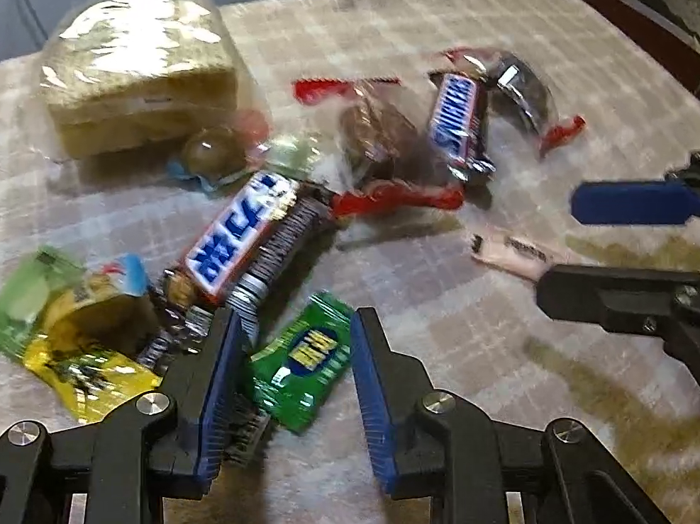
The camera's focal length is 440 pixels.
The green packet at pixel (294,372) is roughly 2.2 cm across.
